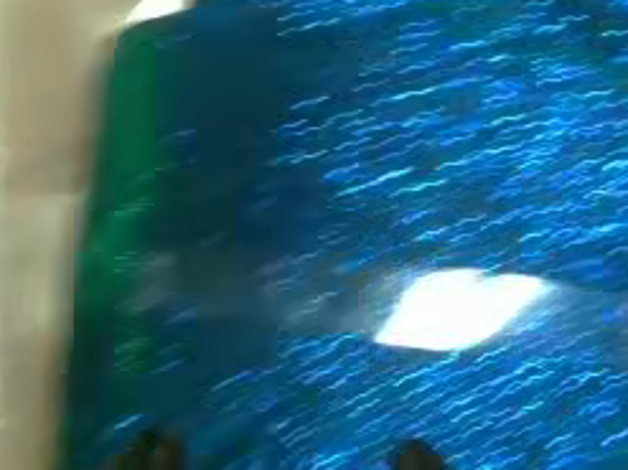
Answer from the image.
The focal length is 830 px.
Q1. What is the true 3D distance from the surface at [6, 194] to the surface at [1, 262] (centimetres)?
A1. 2.4 centimetres

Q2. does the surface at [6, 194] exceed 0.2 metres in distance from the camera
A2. yes

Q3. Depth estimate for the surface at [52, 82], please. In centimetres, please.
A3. 28.7 centimetres

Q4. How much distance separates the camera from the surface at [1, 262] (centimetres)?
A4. 28.5 centimetres

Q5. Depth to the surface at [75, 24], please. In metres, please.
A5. 0.287 metres

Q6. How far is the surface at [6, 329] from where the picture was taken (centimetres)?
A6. 28.4 centimetres

